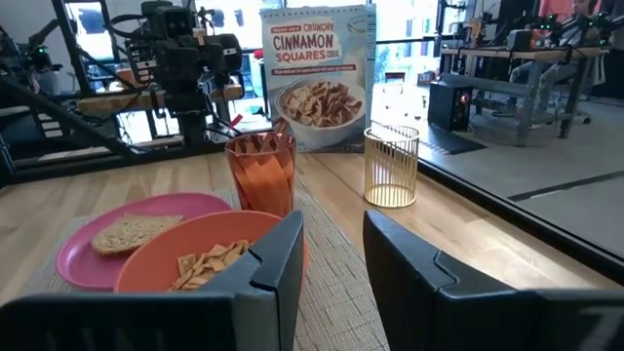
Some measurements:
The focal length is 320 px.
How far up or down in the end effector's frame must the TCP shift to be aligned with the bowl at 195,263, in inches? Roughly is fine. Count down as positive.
5

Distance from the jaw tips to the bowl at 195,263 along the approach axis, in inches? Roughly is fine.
6

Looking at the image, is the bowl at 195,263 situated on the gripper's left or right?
left

